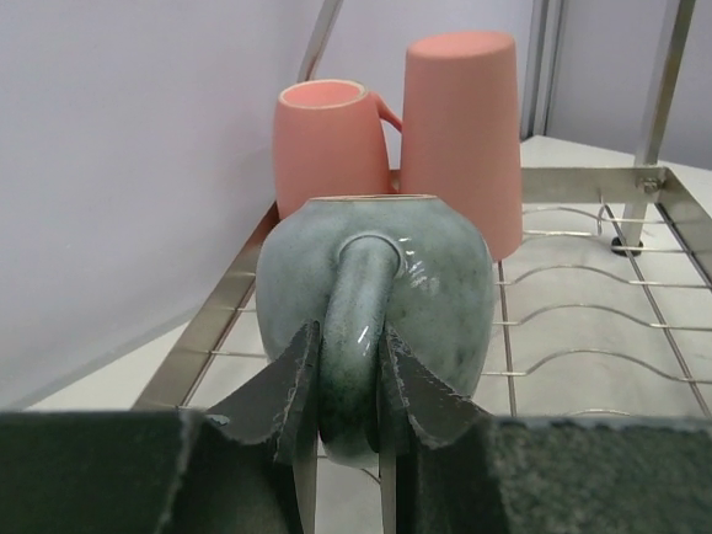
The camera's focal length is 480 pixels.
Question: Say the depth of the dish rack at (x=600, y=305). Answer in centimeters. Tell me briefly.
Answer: The depth of the dish rack at (x=600, y=305) is 34.0 cm.

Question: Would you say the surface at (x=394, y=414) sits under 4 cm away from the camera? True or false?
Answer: false

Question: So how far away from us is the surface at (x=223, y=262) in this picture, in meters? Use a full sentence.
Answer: The range from the camera to the surface at (x=223, y=262) is 0.413 m.

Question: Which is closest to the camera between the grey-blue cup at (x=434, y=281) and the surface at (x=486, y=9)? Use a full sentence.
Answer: Out of the grey-blue cup at (x=434, y=281) and the surface at (x=486, y=9), closest to the camera is the grey-blue cup at (x=434, y=281).

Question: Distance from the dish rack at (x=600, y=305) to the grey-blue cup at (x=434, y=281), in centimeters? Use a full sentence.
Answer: A straight line from the grey-blue cup at (x=434, y=281) to the dish rack at (x=600, y=305) would be 24.0 cm long.

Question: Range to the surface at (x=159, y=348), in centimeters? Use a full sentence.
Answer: The z-distance from the camera to the surface at (x=159, y=348) is 34.3 cm.

